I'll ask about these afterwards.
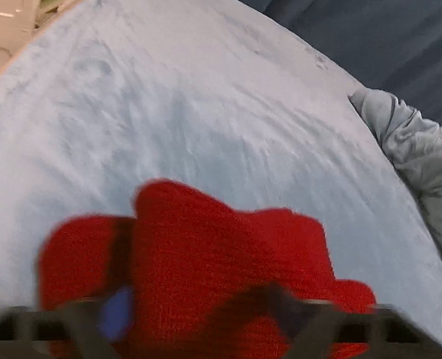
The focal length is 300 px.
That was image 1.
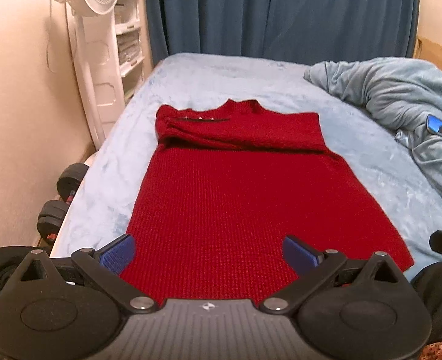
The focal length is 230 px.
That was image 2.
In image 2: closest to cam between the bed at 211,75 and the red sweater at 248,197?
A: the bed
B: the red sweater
B
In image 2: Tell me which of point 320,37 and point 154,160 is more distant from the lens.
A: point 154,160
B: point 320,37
B
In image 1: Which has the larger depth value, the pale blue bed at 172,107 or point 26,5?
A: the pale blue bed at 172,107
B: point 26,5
B
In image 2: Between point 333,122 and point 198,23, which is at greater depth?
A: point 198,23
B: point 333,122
A
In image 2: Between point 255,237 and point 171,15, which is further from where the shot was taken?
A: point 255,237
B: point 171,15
B
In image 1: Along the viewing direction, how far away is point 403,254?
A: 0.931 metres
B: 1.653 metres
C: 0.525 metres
C
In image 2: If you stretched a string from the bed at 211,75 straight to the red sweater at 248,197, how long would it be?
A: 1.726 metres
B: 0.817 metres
B
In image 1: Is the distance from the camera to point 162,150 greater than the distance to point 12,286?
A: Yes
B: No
A
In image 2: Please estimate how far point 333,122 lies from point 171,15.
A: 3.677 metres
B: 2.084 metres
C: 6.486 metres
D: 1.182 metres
D
